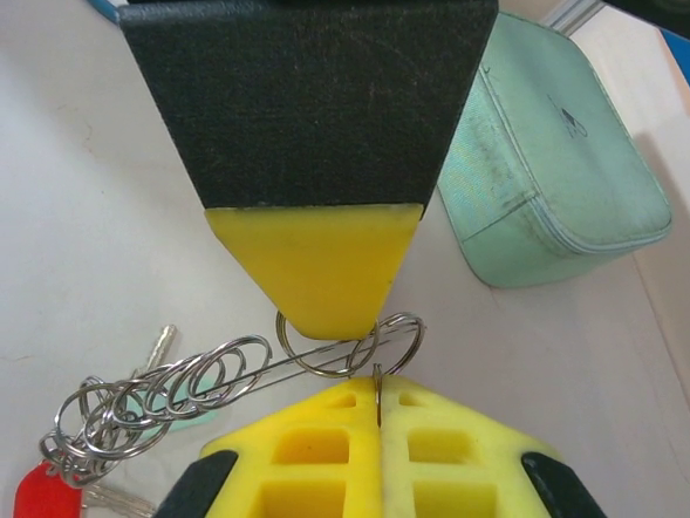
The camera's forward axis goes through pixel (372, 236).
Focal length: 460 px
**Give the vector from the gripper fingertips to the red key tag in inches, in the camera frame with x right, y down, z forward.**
(-5.3, 2.8, 3.6)

